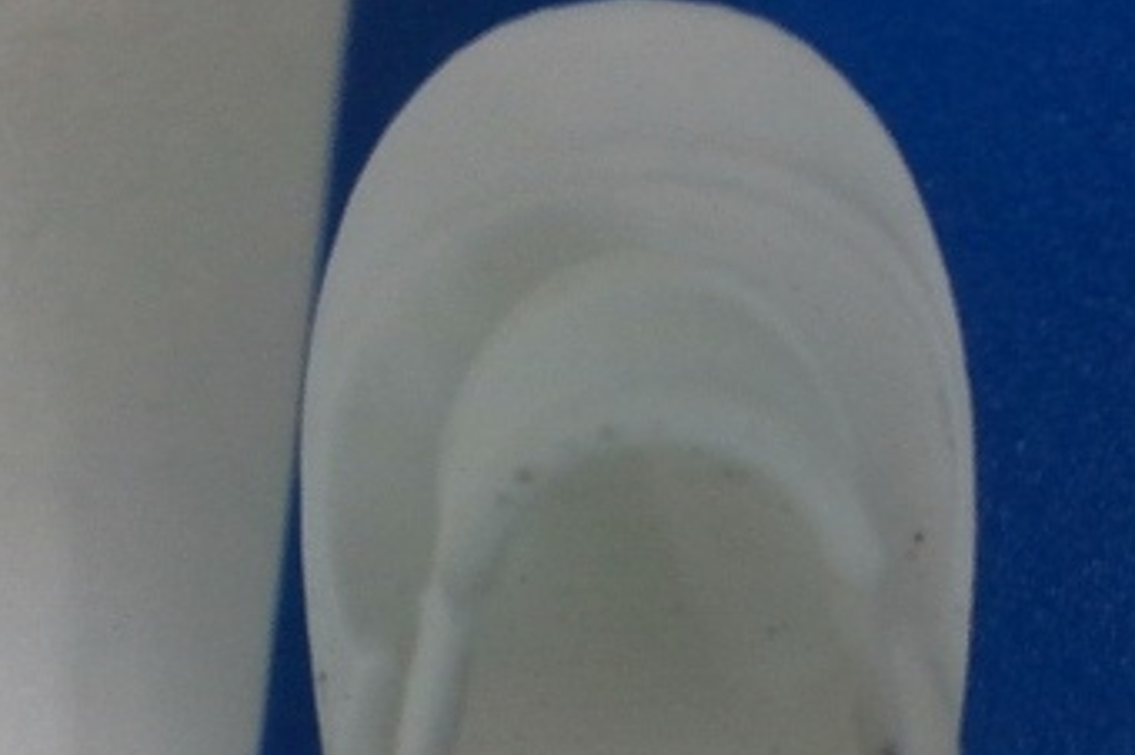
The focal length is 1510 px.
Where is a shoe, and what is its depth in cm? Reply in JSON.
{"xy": [639, 466], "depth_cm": 13.0}
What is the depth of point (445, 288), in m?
0.133
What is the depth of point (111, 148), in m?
0.134
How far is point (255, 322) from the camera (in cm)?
13.8
